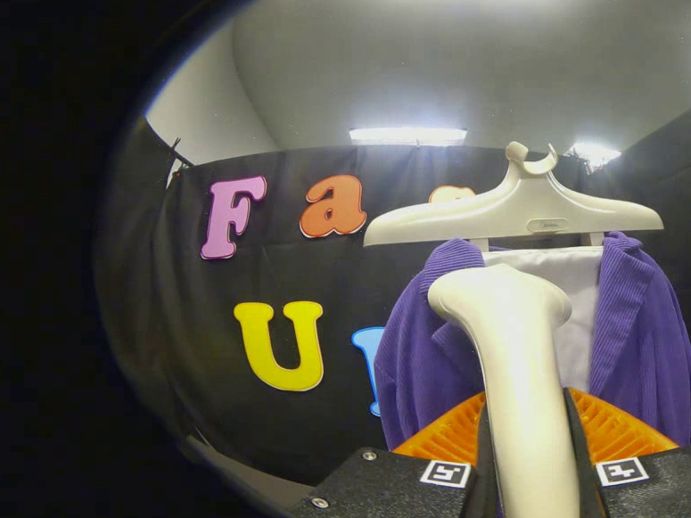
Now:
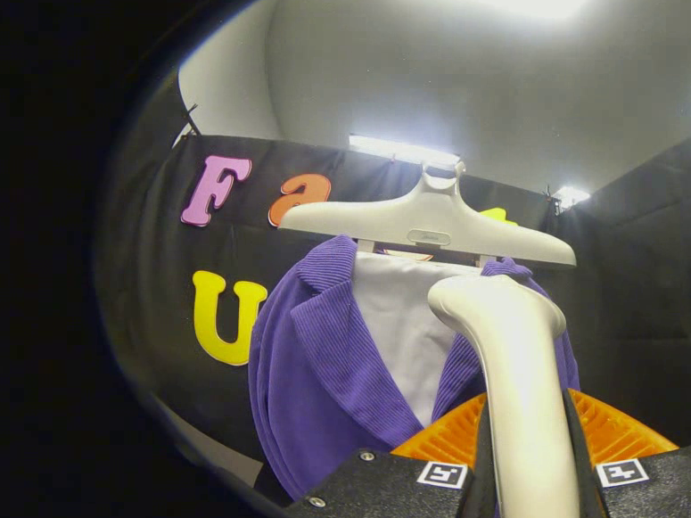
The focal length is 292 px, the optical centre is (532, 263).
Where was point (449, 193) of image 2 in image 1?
[546, 177]
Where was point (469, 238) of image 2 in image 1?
[579, 218]
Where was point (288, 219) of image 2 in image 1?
[377, 232]
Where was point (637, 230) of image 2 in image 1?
[681, 185]
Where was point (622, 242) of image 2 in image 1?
[667, 197]
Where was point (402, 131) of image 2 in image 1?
[403, 116]
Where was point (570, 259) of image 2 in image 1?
[659, 224]
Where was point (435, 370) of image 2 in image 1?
[582, 353]
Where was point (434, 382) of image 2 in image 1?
[584, 364]
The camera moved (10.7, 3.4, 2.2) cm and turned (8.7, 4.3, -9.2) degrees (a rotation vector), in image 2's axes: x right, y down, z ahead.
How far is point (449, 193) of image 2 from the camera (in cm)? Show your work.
Match in image 1: (546, 177)
Lens distortion: too large to triangulate
Depth by eye ~ 34.6 cm
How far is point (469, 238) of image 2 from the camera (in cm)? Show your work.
Match in image 1: (579, 218)
Lens distortion: too large to triangulate
Depth by eye ~ 33.6 cm
